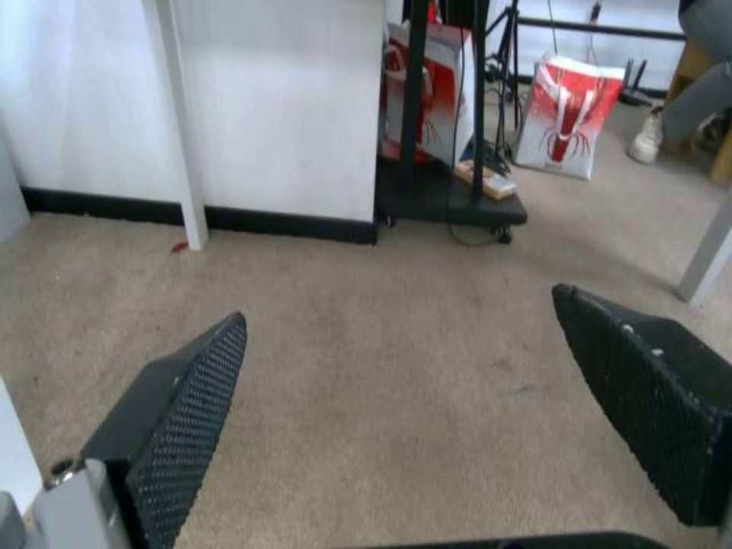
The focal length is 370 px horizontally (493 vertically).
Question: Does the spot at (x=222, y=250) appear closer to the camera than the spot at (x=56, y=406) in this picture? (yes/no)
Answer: No

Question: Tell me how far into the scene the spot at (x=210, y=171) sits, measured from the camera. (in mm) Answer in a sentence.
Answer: The range from the camera to the spot at (x=210, y=171) is 897 millimeters.

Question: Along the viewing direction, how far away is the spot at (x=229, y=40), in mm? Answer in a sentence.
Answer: In camera coordinates, the spot at (x=229, y=40) has a depth of 776 millimeters.

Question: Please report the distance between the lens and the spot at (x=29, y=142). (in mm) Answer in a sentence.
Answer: The range from the camera to the spot at (x=29, y=142) is 878 millimeters.

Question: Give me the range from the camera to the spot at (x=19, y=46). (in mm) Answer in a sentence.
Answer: The distance between the camera and the spot at (x=19, y=46) comes out to 790 millimeters.

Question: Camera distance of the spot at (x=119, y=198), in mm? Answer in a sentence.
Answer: The distance between the lens and the spot at (x=119, y=198) is 932 millimeters.

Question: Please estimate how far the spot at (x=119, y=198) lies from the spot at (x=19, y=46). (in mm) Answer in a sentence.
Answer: The 3D distance between the spot at (x=119, y=198) and the spot at (x=19, y=46) comes to 293 millimeters.

